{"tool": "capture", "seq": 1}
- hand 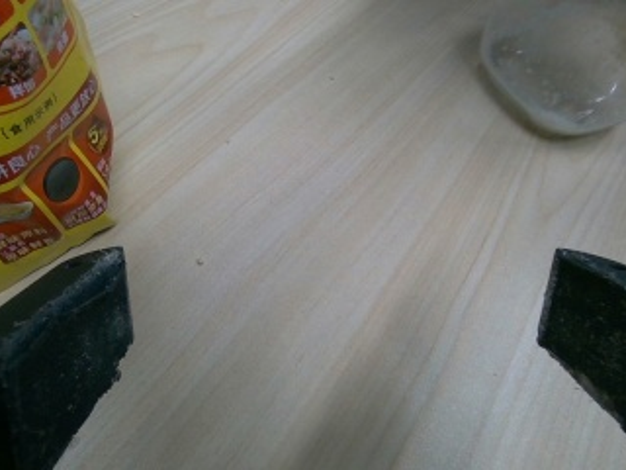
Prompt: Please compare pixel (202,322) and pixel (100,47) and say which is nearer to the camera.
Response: pixel (202,322)

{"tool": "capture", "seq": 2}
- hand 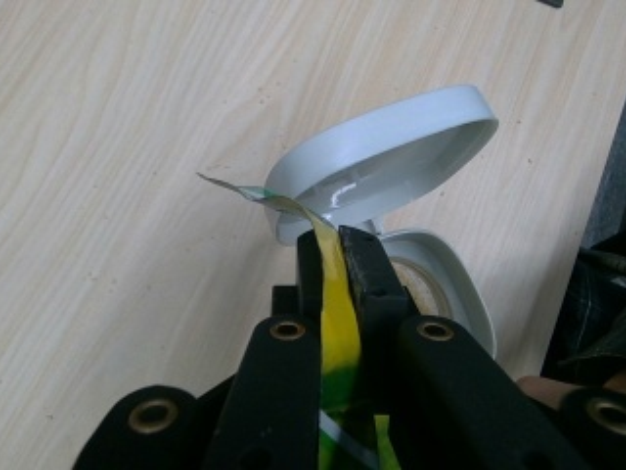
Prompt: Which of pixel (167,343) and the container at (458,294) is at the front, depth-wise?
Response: the container at (458,294)

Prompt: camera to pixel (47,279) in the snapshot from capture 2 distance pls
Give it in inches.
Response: 10.2 inches

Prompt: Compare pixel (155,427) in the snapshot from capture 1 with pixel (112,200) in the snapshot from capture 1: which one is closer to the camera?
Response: pixel (155,427) in the snapshot from capture 1

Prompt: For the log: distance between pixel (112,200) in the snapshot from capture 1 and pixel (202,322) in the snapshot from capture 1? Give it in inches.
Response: 2.2 inches

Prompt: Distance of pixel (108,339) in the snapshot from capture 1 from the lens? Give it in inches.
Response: 3.0 inches

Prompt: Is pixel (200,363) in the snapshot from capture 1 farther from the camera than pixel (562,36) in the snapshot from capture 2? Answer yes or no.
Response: no

